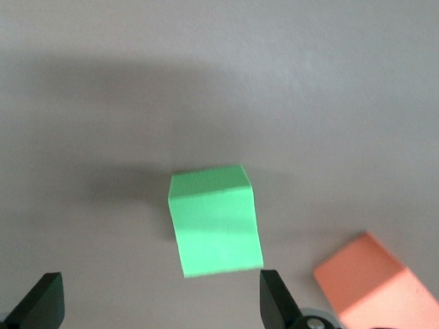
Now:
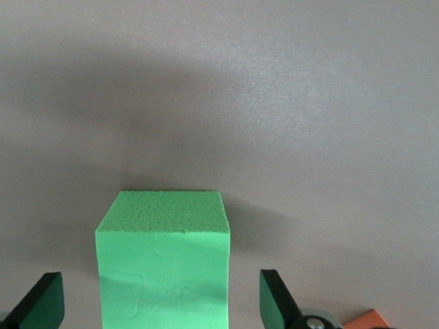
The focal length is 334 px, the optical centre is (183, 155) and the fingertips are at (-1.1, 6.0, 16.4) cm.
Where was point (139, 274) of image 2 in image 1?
[199, 222]
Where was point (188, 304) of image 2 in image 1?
[233, 236]
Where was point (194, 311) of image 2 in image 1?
[238, 239]
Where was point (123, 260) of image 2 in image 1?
[187, 214]
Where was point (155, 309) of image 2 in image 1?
[213, 242]
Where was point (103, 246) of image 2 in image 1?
[174, 207]
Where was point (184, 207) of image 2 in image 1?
[219, 178]
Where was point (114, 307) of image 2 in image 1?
[187, 244]
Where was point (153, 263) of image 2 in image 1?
[206, 213]
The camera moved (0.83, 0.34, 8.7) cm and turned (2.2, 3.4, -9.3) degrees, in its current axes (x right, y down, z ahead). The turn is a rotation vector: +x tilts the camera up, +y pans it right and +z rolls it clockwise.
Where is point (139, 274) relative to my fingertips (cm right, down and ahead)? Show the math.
Same point in image 1: (199, 222)
Lens distortion: small
With the camera's turn undone = (199, 222) rotated by (-2.2, -3.4, 9.3) degrees = (167, 236)
Parallax in y = 236 - 274 = -38 px
Pixels from centre = 236 - 155 = 81 px
Depth = (focal length * move down - pixels from centre * move ahead) / parallax = (334 * 0.34 - 81 * 8.7) / (-38) = (113.56 - 704.7) / (-38) = -591.14 / (-38) = 15.6 cm
Right of the camera = (x - centre x) * depth / focal length = (139 - 183) * 15.6 / 334 = -2.1 cm
Down from the camera = (y - centre y) * depth / focal length = (274 - 155) * 15.6 / 334 = 5.6 cm
Offset = (right, down, depth) - fingertips = (-2.1, 5.6, 15.6) - (-1.1, 6.0, 16.4) = (-1.0, -0.4, -0.8) cm
Between the fingers? yes
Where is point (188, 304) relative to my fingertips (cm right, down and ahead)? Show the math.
Same point in image 1: (233, 236)
Lens distortion: small
With the camera's turn undone = (233, 236) rotated by (-2.2, -3.4, 9.3) degrees = (199, 255)
Parallax in y = 255 - 304 = -49 px
Pixels from centre = 255 - 155 = 100 px
Depth = (focal length * move down - pixels from centre * move ahead) / parallax = (334 * 0.34 - 100 * 8.7) / (-49) = (113.56 - 870) / (-49) = -756.44 / (-49) = 15.4 cm
Right of the camera = (x - centre x) * depth / focal length = (188 - 183) * 15.4 / 334 = 0.2 cm
Down from the camera = (y - centre y) * depth / focal length = (304 - 155) * 15.4 / 334 = 6.9 cm
Offset = (right, down, depth) - fingertips = (0.2, 6.9, 15.4) - (-1.1, 6.0, 16.4) = (1.3, 0.9, -1.0) cm
Between the fingers? yes
